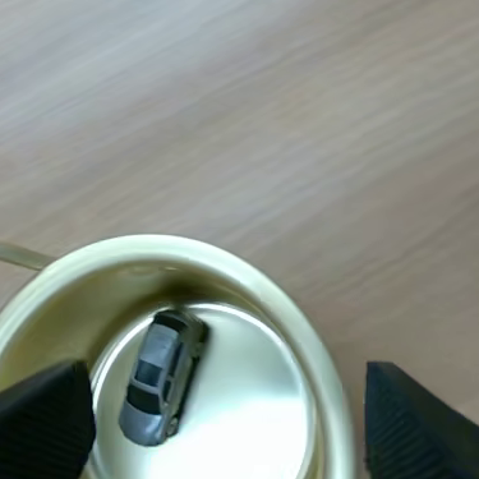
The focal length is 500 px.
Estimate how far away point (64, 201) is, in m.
0.29
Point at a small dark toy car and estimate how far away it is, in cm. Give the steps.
Location: (171, 348)
Edges: (140, 443), (182, 310)
Size in pixels = sqrt((182 - 140)^2 + (443 - 310)^2) = 139 px
True size ≈ 6.9 cm
Distance = focal length * true size / size in pixels = 500 * 6.9 / 139 = 24.8 cm
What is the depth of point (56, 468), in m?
0.10
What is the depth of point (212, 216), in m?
0.27
